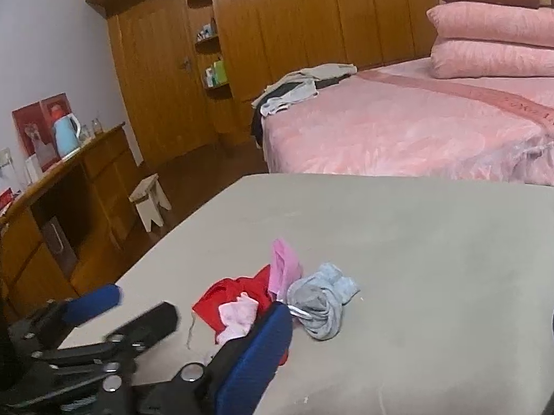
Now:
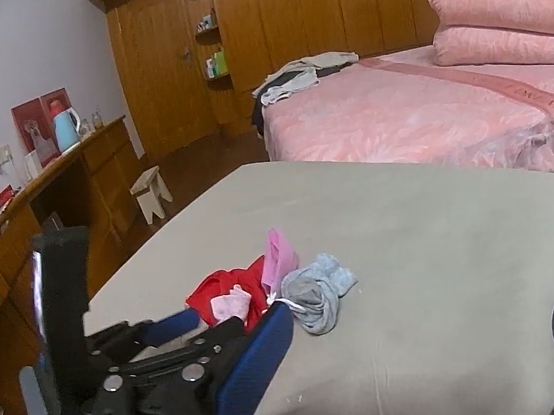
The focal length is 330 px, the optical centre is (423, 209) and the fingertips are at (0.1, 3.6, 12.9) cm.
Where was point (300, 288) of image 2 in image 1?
[305, 295]
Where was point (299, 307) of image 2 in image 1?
[305, 314]
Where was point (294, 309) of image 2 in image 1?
[299, 315]
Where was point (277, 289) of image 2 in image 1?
[283, 297]
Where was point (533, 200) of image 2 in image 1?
[529, 212]
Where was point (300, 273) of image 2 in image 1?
[306, 282]
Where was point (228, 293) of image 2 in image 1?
[235, 300]
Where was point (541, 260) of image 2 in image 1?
[536, 269]
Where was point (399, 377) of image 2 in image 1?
[401, 380]
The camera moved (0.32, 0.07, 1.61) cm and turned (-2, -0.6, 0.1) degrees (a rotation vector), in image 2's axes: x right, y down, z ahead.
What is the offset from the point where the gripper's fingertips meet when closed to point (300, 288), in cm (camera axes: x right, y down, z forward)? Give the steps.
Same point in image 1: (305, 295)
Lens distortion: too large to triangulate
Depth ≈ 21.9 cm
Right of the camera ≈ -8.8 cm
Down from the camera ≈ 5.6 cm
From the fingertips = (right, down, depth) - fingertips = (-8.8, 5.6, 21.9) - (0.1, 3.6, 12.9) = (-8.9, 2.0, 9.0) cm
Between the fingers? no
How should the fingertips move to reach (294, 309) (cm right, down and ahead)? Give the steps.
Same point in image 1: (299, 315)
Lens distortion: too large to triangulate
Depth ≈ 22.5 cm
Right of the camera ≈ -9.6 cm
Down from the camera ≈ 7.5 cm
From the fingertips = (right, down, depth) - fingertips = (-9.6, 7.5, 22.5) - (0.1, 3.6, 12.9) = (-9.7, 3.9, 9.6) cm
Between the fingers? no
